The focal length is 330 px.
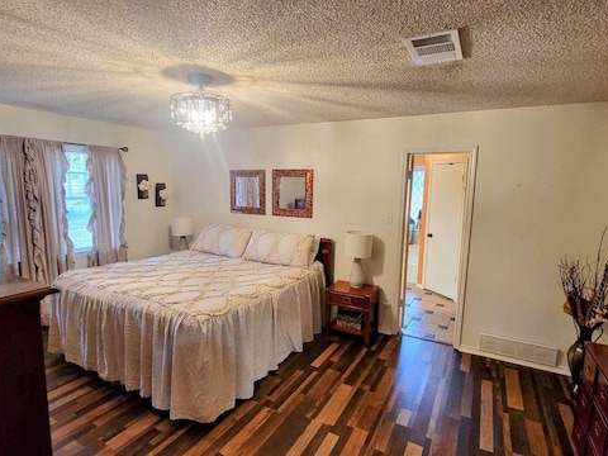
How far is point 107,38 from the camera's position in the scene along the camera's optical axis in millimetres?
1651

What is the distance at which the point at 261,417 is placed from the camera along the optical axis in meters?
2.22

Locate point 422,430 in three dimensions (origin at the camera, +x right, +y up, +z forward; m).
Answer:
(0.77, -1.31, 2.08)

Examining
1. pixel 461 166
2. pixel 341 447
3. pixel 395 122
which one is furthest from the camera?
pixel 461 166

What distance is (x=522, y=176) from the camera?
8.79 feet

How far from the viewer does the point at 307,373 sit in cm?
274

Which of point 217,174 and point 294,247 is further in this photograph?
point 217,174

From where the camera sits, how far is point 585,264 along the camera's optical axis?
2.53 metres

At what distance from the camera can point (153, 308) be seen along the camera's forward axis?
2268mm

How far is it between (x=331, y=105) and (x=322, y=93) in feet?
1.22

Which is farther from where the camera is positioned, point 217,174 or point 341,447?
point 217,174

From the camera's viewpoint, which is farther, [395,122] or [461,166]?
[461,166]

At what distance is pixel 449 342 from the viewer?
323cm

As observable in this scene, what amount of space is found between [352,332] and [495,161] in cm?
209

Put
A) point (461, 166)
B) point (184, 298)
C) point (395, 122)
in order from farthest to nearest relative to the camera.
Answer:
point (461, 166) > point (395, 122) > point (184, 298)

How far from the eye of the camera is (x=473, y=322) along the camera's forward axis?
2994 millimetres

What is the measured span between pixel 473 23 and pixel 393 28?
1.08 ft

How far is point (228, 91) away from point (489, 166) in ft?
7.47

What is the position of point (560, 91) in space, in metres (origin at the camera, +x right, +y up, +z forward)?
(1.79, 0.95, 2.19)

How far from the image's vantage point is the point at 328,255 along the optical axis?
11.9ft

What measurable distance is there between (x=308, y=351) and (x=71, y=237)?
2.91m

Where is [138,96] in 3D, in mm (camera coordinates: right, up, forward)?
(-1343, 1073, 2748)

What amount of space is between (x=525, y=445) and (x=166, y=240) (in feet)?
14.9
